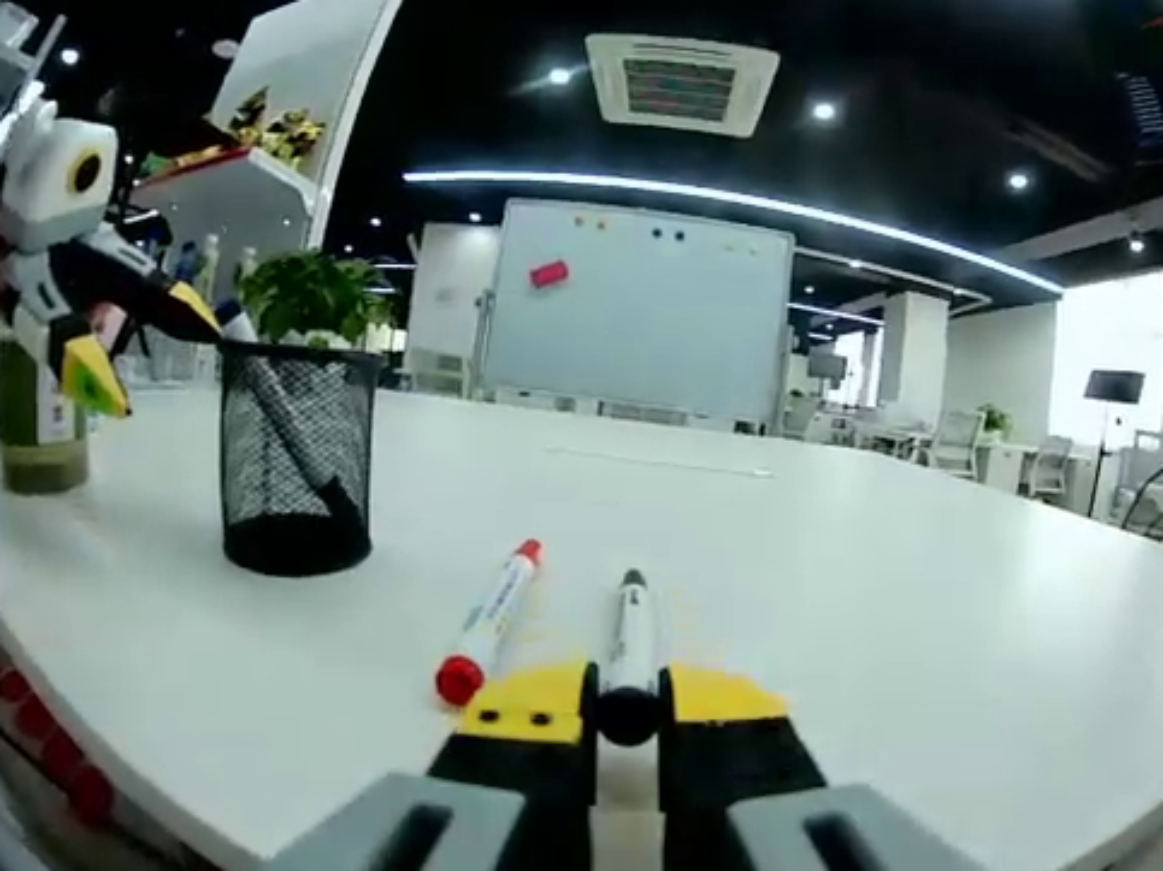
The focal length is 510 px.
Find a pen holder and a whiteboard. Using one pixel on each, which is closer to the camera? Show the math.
Pen holder: pixel (297, 407), depth: about 17.1 cm
Whiteboard: pixel (665, 313), depth: about 145.7 cm
Depths: 17.1 < 145.7
Closer: pen holder
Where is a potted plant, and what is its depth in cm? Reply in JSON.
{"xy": [307, 299], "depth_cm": 81.9}
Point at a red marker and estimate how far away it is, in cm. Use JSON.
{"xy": [461, 674], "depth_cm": 12.3}
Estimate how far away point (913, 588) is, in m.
0.254
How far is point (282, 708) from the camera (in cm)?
9.7
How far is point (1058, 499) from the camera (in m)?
3.417
